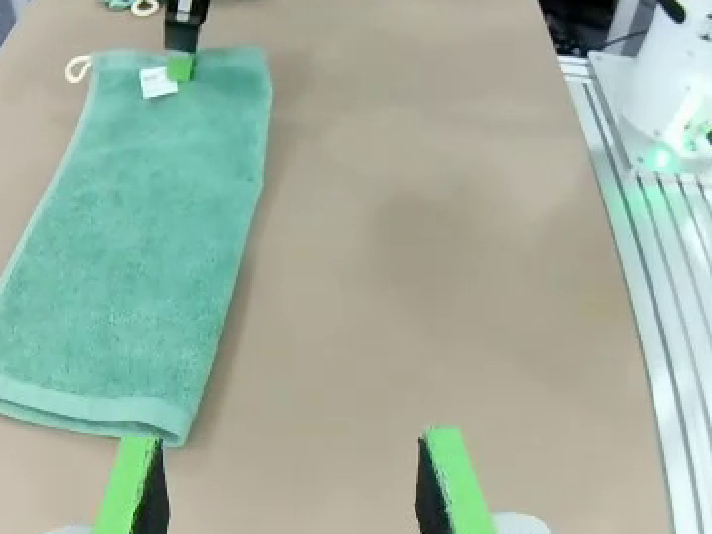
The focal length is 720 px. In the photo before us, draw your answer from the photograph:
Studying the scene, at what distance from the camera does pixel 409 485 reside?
0.43 metres

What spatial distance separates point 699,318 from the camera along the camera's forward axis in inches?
27.94

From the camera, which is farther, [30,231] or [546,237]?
[546,237]

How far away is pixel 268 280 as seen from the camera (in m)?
0.52

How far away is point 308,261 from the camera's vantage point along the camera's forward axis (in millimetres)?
535

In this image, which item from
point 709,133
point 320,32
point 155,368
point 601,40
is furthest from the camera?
point 601,40

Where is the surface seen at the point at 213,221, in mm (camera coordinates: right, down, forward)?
(-110, -35, 549)

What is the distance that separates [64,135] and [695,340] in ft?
2.13

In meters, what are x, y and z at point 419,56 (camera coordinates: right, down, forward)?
(0.067, -0.213, 0.711)

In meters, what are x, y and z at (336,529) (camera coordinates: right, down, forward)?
(-0.010, 0.156, 0.410)

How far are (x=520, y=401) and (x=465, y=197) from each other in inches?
7.39

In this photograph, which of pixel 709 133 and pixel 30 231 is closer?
pixel 30 231

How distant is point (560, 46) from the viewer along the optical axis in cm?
220.5

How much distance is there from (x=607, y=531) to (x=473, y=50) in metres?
0.50

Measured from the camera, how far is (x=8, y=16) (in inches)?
88.00

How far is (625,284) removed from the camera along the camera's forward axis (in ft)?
1.79

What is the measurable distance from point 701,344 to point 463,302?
33.1 cm

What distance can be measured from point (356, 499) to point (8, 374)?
9.78 inches

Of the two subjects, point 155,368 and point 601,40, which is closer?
point 155,368

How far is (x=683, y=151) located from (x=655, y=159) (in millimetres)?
45

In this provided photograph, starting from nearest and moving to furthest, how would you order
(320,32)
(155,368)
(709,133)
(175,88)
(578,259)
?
(155,368) → (578,259) → (175,88) → (320,32) → (709,133)

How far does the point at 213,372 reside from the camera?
1.548 feet

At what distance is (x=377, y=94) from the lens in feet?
2.18
